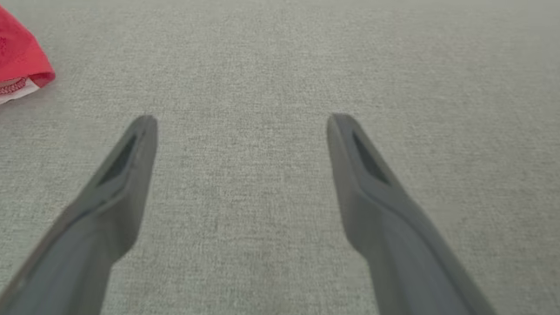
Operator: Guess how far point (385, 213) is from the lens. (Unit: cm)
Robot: 8.0 centimetres
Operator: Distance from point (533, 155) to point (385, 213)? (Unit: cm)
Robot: 21.5 centimetres
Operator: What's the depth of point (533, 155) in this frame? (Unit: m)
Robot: 0.254 metres
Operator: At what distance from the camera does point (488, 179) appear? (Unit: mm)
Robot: 239 millimetres
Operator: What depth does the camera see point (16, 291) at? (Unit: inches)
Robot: 2.4 inches
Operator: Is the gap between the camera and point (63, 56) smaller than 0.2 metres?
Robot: No
